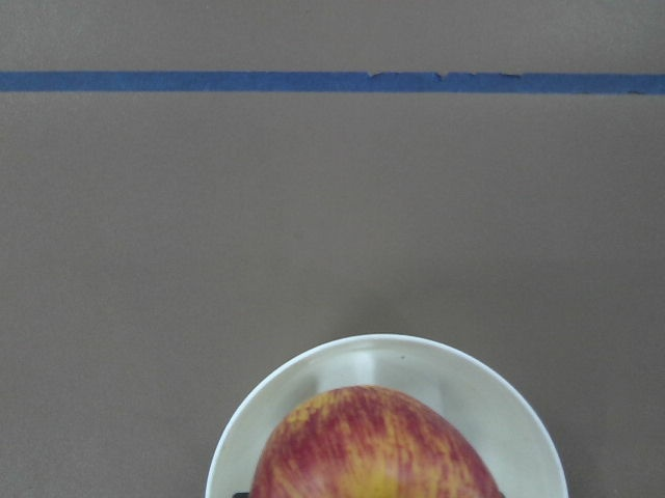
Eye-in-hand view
Q1. What is the depth value of pixel (504, 166), in cm?
A1. 21.7 centimetres

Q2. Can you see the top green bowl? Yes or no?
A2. no

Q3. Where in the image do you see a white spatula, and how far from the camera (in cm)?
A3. not visible

